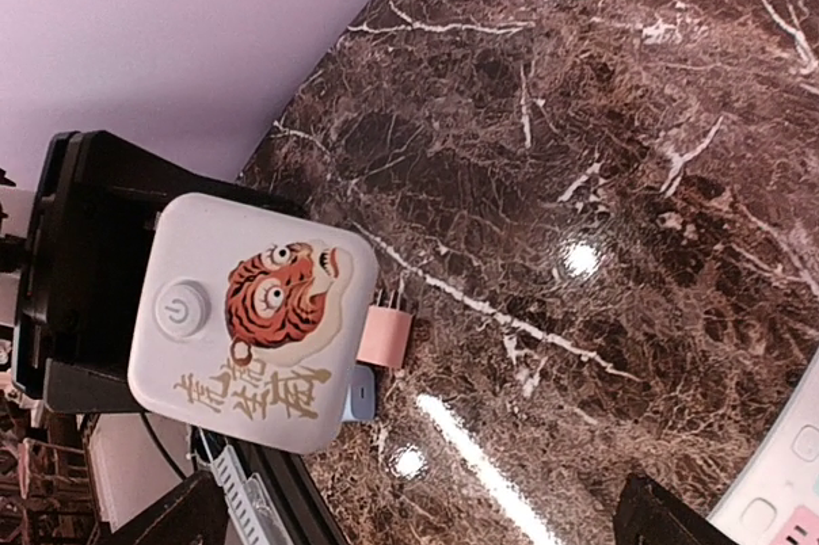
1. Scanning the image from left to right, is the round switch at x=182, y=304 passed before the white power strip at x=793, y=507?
Yes
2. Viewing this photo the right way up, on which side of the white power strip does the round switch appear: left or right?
Left
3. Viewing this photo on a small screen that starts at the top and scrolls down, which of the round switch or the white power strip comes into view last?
The white power strip
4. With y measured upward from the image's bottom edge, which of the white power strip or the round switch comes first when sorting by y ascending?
The white power strip
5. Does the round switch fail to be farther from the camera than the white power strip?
Yes
